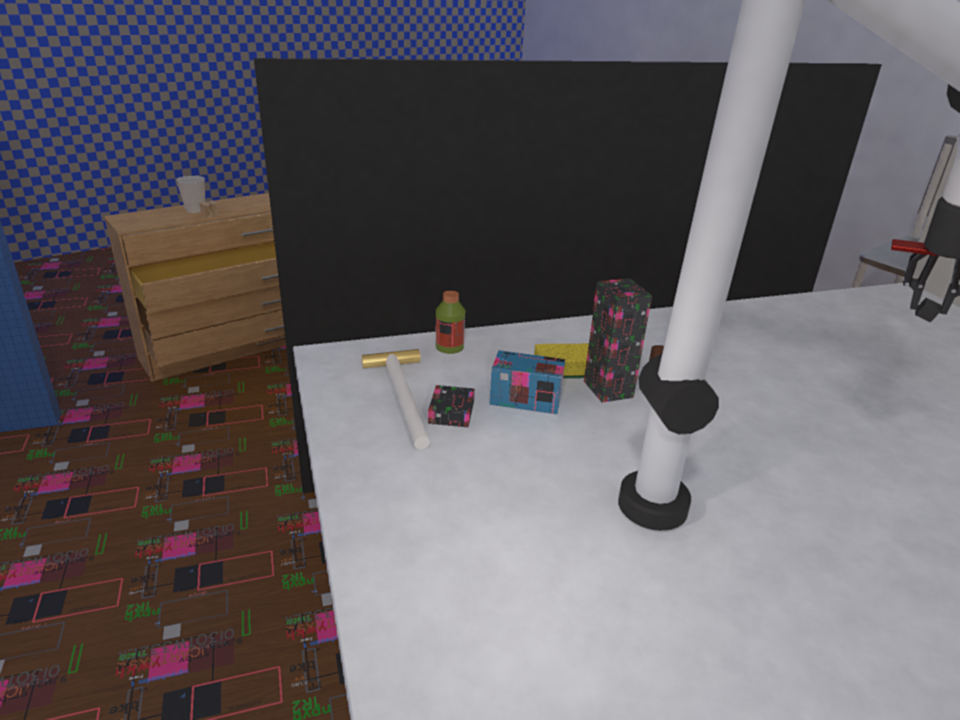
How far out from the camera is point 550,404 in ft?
3.905

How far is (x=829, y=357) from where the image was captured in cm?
142.4

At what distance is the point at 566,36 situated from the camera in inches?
164.86

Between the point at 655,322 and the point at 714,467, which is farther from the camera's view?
the point at 655,322

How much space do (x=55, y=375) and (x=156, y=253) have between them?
24.99 inches

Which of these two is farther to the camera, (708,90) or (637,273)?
(637,273)

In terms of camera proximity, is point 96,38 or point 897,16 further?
point 96,38

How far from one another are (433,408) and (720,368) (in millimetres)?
601

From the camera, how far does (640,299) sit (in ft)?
3.773

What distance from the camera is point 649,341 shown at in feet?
4.769

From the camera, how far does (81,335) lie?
8.839 ft

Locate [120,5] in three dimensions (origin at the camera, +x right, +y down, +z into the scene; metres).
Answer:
(-1.635, -1.612, 3.118)

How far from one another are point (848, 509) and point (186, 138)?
3.513 meters

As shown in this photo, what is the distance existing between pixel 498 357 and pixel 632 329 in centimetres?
23.7

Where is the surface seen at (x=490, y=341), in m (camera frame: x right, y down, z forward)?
(0.022, -0.038, 1.425)

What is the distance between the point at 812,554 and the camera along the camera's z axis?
929 mm

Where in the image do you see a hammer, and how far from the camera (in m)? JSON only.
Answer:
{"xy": [401, 388], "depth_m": 1.206}

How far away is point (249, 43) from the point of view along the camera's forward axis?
3510mm
